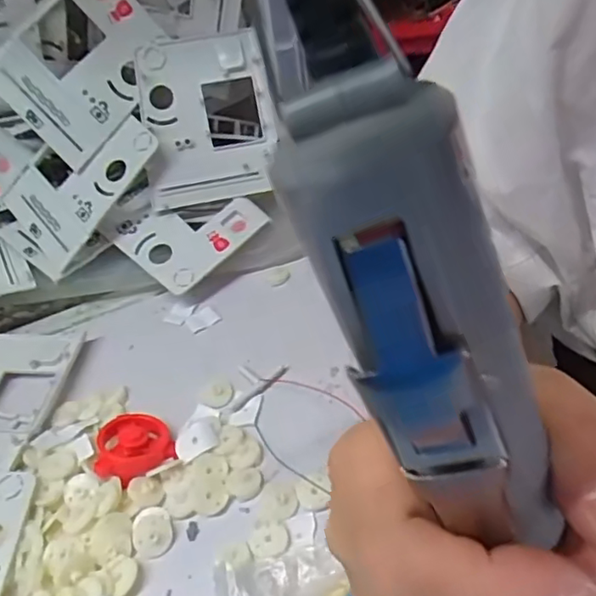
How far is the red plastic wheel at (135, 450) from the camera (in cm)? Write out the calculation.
Opposite edges: (95, 457), (177, 457)
True span ≈ 5.6 cm
Span in the image = 177 - 95 = 82 px
Focal length ≈ 590 px
Distance = focal length * true span / span in the image = 590 * 5.6 / 82 = 40.3 cm
